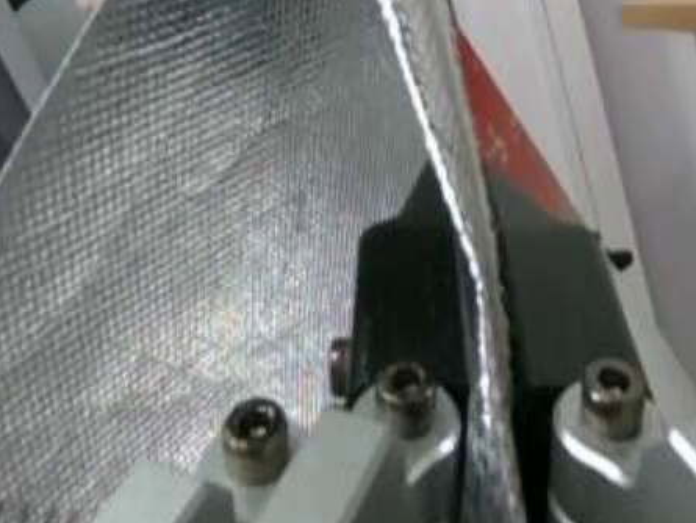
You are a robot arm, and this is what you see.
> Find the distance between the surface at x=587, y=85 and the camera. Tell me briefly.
About 1.167 meters.
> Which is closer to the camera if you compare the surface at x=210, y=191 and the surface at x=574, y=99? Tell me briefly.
The nearer one is the surface at x=210, y=191.
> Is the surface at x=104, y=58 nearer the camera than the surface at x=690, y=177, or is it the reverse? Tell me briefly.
It's the surface at x=104, y=58.
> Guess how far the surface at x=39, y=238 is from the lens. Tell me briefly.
Looks like 0.170 meters.
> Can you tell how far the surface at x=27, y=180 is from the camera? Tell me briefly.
Depth: 0.168 meters.
